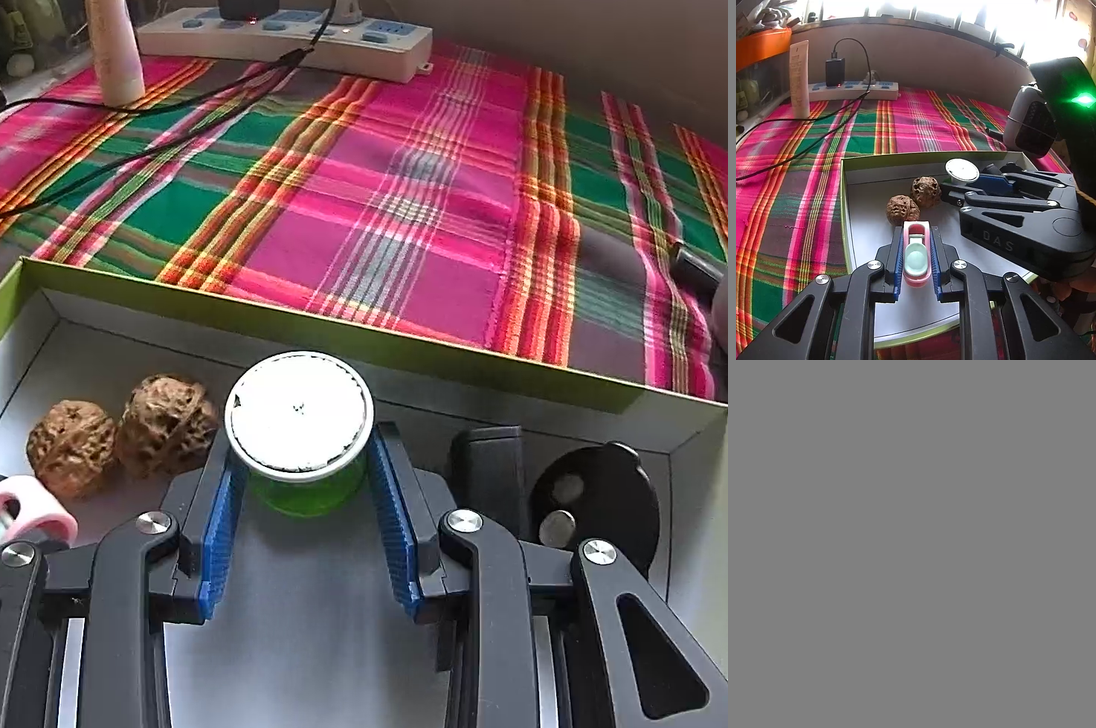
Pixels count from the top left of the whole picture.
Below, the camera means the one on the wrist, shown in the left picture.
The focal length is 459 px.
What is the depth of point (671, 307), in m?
0.15
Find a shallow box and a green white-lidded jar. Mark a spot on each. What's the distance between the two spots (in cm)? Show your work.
Shallow box: at (187, 299), depth ≈ 12.9 cm
Green white-lidded jar: at (302, 432), depth ≈ 9.9 cm
Difference across the image ≈ 4.5 cm
Depth difference = 12.9 - 9.9 = 3.0 cm
Total distance = √(difference across the image² + depth difference²) = √(4.5² + 3.0²) = 5.4 cm
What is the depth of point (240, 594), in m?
0.11
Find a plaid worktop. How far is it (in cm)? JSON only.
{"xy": [417, 179], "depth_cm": 21.0}
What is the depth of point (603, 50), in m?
0.31
